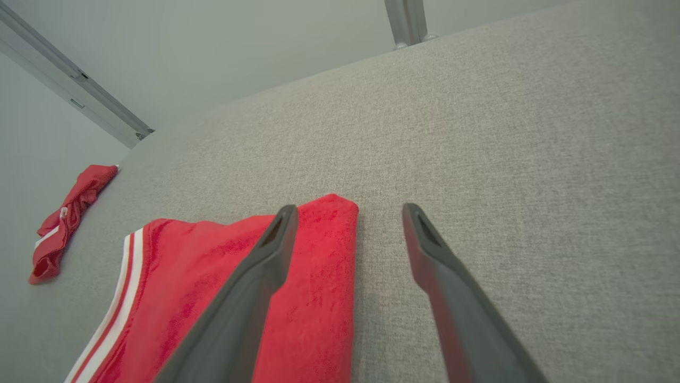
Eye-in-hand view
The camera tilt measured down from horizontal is 48 deg.
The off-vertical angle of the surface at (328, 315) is 78 deg.
